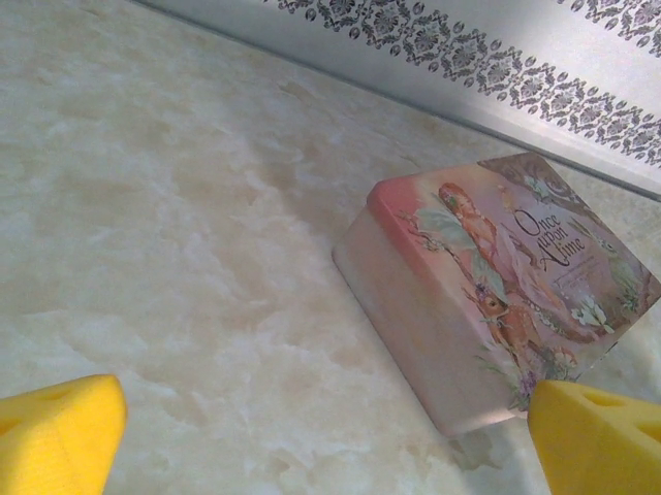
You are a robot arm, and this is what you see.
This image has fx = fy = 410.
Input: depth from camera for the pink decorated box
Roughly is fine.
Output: Somewhere near 11 inches.
